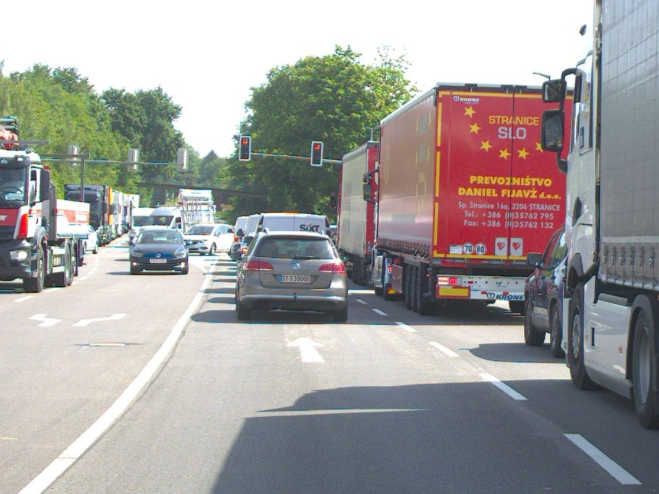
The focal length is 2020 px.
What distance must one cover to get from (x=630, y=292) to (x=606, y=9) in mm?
2620

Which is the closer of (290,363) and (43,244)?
(290,363)

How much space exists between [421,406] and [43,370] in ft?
17.5

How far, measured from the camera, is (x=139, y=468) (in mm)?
12941

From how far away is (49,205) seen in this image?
4500 cm

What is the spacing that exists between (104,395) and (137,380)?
1432mm

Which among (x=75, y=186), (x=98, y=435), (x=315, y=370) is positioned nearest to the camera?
(x=98, y=435)

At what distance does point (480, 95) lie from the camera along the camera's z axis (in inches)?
1323

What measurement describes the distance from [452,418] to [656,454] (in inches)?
107

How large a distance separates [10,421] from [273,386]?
3.76 m

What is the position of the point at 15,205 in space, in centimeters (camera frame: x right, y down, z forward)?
(-691, -92, 4483)

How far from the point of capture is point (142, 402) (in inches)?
697

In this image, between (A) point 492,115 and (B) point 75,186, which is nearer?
(A) point 492,115

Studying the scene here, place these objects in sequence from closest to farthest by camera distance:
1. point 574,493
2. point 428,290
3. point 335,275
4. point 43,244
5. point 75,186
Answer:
point 574,493, point 335,275, point 428,290, point 43,244, point 75,186

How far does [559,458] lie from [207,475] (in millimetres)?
2523

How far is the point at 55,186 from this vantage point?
149 feet

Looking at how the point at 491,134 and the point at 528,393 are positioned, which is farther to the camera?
the point at 491,134

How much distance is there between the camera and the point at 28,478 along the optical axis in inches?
489

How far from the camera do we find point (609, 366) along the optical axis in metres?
18.2

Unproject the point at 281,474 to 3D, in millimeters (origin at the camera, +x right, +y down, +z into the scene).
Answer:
(-301, 1421, 12728)

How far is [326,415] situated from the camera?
16.7 meters

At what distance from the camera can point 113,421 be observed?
625 inches

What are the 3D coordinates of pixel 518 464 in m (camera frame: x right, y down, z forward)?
(1.25, 1.44, 13.39)
